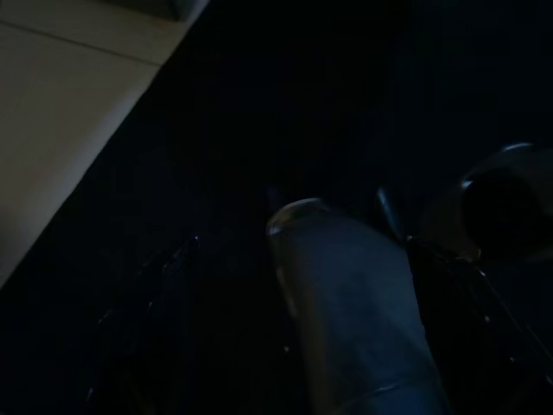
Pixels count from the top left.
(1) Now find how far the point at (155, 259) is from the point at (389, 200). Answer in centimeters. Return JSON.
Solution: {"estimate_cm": 59.9}
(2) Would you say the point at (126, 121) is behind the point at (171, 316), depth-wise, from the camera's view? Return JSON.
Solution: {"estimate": true}
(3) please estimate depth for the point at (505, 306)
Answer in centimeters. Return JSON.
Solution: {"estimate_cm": 7.3}
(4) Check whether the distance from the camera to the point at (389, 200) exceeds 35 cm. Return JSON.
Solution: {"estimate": true}
